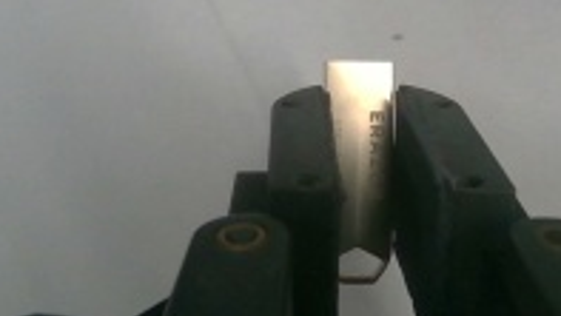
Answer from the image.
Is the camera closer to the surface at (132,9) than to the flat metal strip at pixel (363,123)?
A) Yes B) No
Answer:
B
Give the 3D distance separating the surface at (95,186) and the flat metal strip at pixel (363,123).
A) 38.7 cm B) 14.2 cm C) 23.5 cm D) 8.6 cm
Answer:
D
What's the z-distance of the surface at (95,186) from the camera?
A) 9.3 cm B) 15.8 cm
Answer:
B
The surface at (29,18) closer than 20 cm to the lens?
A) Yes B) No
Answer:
A
